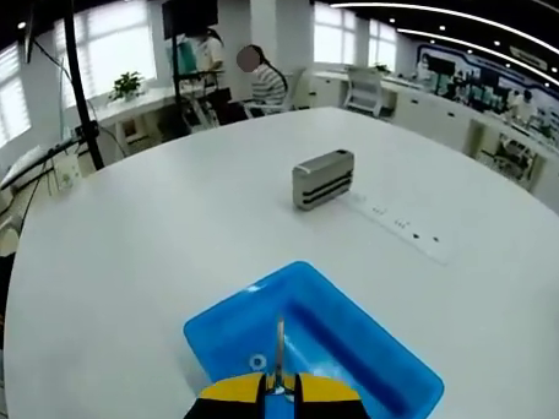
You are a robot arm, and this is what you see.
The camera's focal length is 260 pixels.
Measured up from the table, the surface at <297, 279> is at 3.9 cm.
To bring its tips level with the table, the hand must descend 8.4 cm.
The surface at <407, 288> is 0.0 cm above the table.
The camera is 21.4 cm above the table.
